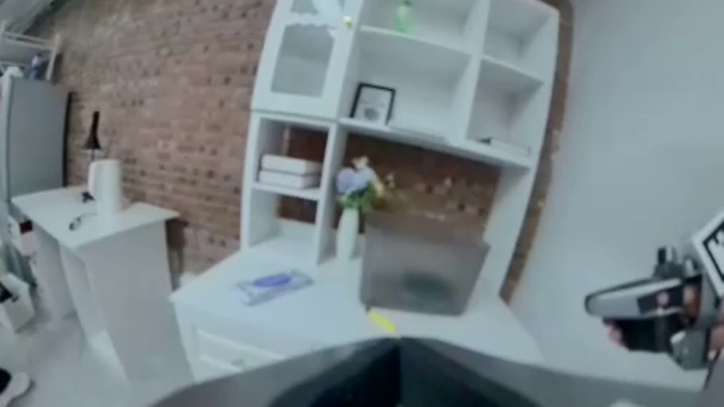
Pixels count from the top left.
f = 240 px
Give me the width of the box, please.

13.0 inches

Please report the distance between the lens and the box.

24.7 inches

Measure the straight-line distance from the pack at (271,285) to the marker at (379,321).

12.4 inches

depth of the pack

24.1 inches

